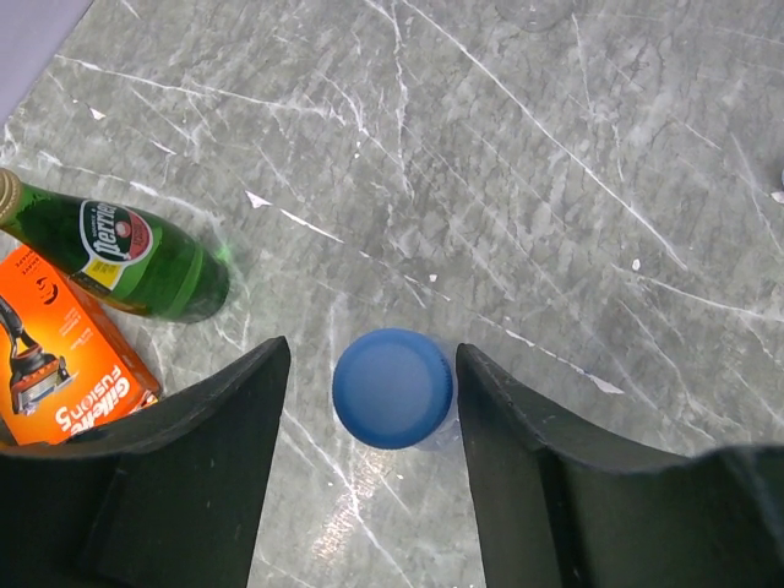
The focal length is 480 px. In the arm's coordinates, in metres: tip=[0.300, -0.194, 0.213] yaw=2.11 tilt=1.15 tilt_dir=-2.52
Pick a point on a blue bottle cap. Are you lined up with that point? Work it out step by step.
Blue bottle cap: at (393, 385)
Going straight down, the gripper lands at: (373, 355)
Error right in the picture ≈ 0.007 m
Error up in the picture ≈ -0.010 m
Picture right, in the arm's axes = (cos(yaw), sin(yaw)) = (cos(2.11), sin(2.11)) = (-0.513, 0.858)
Picture up, in the arm's axes = (-sin(yaw), cos(yaw)) = (-0.858, -0.513)
Move = error right · picture right + error up · picture up = 0.007 · (-0.513, 0.858) + (-0.010) · (-0.858, -0.513) = (0.005, 0.011) m
Goal = tip + move = (0.300, -0.194) + (0.005, 0.011) = (0.305, -0.183) m
Length of the move = √(0.005² + 0.011²) = 0.012 m
Lined up (within 0.02 m)? 0.012 < 0.02, so yes
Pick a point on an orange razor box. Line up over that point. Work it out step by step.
Orange razor box: at (71, 376)
Going straight down, the gripper lands at: (373, 355)
Error right in the picture ≈ -0.279 m
Error up in the picture ≈ 0.012 m, after correcting for the viewing angle (in raw pixels, the point is below the landing spot)
Picture right, in the arm's axes = (cos(yaw), sin(yaw)) = (cos(2.11), sin(2.11)) = (-0.513, 0.858)
Picture up, in the arm's axes = (-sin(yaw), cos(yaw)) = (-0.858, -0.513)
Move = error right · picture right + error up · picture up = -0.279 · (-0.513, 0.858) + 0.012 · (-0.858, -0.513) = (0.133, -0.246) m
Goal = tip + move = (0.300, -0.194) + (0.133, -0.246) = (0.433, -0.440) m
Length of the move = √(0.133² + (-0.246)²) = 0.280 m
Lined up to begin with (within 0.02 m)? 0.280 ≥ 0.02, so no
